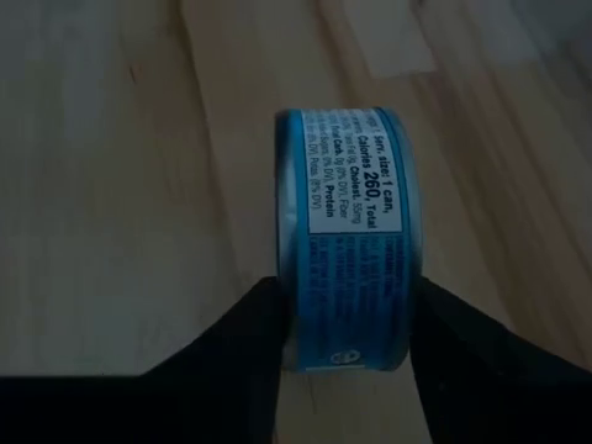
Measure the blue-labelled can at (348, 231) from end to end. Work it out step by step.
Physical size ≈ 6.8 cm
Endpoints: (345, 110), (352, 368)
Size in the image = √((352 - 345)² + (368 - 110)²) = 258 px
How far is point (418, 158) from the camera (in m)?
0.20
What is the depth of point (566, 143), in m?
0.22
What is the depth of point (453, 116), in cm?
21.6
